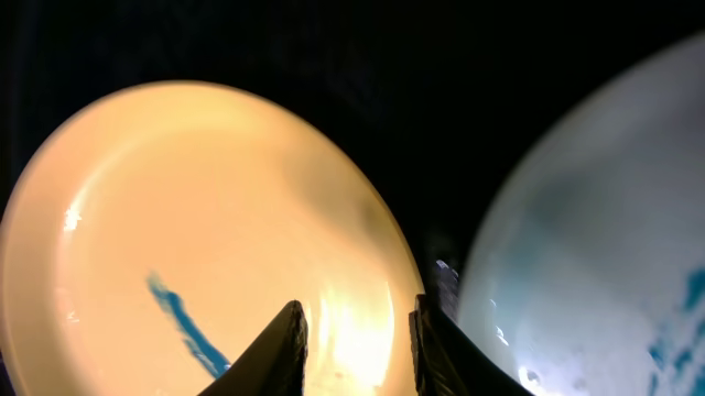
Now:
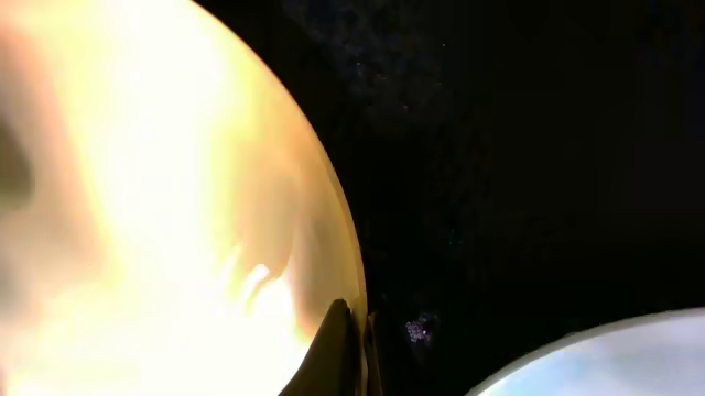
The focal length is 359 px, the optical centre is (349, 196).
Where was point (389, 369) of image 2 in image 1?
on the gripper
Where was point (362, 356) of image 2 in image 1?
on the gripper
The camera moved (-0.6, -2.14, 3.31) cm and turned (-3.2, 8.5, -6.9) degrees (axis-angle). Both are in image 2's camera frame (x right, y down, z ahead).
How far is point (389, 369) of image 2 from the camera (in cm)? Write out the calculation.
Same point in image 1: it moves with the camera, so can't triangulate
Estimated depth ≈ 6.4 cm
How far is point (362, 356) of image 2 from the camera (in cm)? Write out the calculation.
Same point in image 1: it moves with the camera, so can't triangulate
Estimated depth ≈ 6.7 cm
